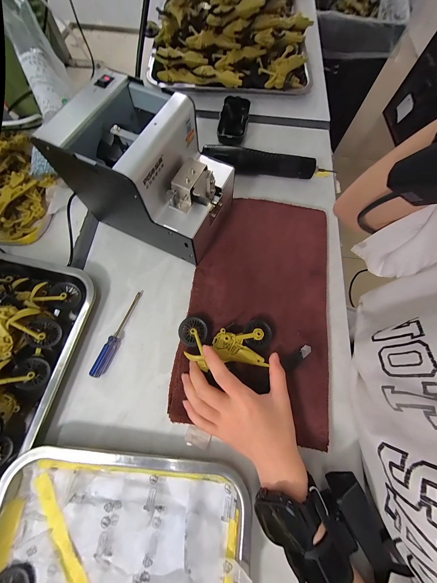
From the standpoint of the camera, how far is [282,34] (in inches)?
16.13

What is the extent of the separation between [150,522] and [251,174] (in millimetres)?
499

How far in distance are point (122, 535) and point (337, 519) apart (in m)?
0.22

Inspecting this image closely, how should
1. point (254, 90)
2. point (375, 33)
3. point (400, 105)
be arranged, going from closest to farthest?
point (254, 90) < point (375, 33) < point (400, 105)

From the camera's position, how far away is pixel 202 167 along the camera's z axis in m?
0.25

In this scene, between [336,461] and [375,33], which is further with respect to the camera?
[375,33]

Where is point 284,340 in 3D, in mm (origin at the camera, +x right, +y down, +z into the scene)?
(89, 66, 290)

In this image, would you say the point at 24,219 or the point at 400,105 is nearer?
the point at 24,219

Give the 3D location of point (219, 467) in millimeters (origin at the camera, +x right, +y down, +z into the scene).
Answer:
(1, 193, 235)

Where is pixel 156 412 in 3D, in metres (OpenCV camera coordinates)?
(-0.077, 0.150, 0.266)

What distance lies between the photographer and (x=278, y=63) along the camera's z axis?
41.1 centimetres

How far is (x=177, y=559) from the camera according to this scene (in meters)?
0.22

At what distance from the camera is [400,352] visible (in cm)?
22.4

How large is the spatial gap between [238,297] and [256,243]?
0.10 meters

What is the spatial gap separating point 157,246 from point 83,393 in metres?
0.22

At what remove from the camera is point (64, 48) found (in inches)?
18.05

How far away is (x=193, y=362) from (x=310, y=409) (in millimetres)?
152

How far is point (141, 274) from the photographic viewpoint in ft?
1.06

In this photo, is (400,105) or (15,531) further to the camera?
(400,105)

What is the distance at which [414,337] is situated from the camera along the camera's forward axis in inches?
8.52

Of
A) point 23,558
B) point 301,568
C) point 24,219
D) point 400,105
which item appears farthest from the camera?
point 400,105

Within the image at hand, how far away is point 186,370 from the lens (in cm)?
27.2

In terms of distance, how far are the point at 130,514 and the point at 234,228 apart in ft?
1.23
